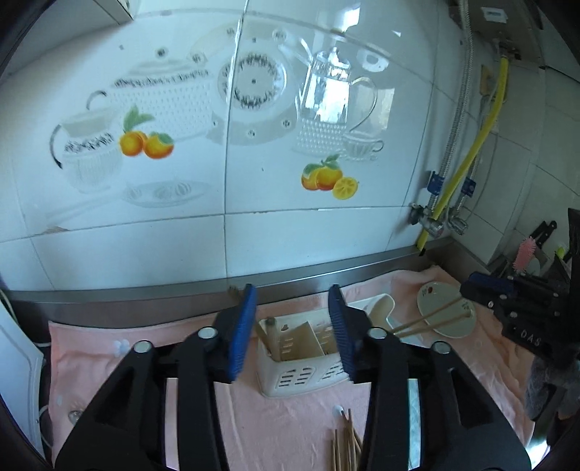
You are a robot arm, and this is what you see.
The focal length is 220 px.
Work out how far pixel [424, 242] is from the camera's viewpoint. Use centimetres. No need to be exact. Estimated at 48 centimetres.
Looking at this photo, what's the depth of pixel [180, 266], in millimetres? It's about 287 millimetres away.
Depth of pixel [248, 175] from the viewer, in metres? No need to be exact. Roughly 0.26 metres.
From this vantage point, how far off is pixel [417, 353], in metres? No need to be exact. Its depth is about 0.07 metres.
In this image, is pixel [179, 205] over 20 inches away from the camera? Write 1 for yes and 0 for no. 0
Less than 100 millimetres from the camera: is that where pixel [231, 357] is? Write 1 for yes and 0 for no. 1
